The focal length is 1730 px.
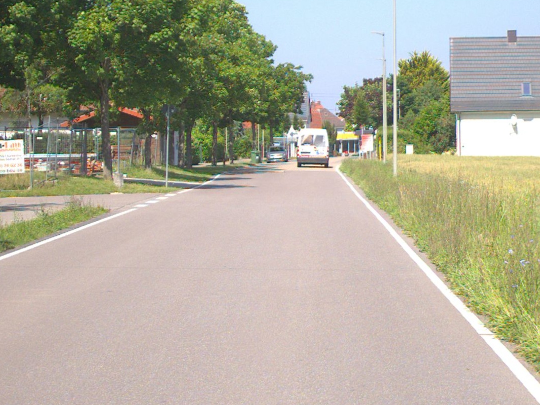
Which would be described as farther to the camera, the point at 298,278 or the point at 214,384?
the point at 298,278

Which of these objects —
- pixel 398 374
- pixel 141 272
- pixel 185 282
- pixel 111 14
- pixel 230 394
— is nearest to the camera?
pixel 230 394

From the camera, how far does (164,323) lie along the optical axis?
1502 cm

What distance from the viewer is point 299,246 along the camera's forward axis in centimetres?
2612

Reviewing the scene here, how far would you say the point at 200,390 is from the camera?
10920 mm

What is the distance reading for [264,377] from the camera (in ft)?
37.7

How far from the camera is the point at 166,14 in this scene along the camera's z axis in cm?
5695

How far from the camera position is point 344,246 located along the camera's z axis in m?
26.0

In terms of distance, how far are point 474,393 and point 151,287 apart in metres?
8.25

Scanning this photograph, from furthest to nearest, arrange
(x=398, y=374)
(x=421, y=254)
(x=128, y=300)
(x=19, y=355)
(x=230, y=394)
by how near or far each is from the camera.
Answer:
(x=421, y=254) → (x=128, y=300) → (x=19, y=355) → (x=398, y=374) → (x=230, y=394)

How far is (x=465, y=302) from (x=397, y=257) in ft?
22.1

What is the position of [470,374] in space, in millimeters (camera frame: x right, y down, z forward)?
(1337, 1140, 11531)

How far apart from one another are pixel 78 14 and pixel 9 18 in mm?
5313

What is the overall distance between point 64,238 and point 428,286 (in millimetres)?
10339

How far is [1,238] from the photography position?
25342 millimetres

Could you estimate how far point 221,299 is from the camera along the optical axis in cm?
1722

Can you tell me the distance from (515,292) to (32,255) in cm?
1028

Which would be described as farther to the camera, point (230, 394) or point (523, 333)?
point (523, 333)

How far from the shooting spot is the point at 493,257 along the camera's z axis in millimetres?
19170

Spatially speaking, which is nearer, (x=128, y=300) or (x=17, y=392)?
(x=17, y=392)

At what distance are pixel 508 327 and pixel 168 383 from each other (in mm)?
3884

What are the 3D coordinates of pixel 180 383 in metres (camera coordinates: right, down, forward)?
(-0.57, 1.15, 11.20)

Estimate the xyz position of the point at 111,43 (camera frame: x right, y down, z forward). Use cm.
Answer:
(-510, -506, 5569)
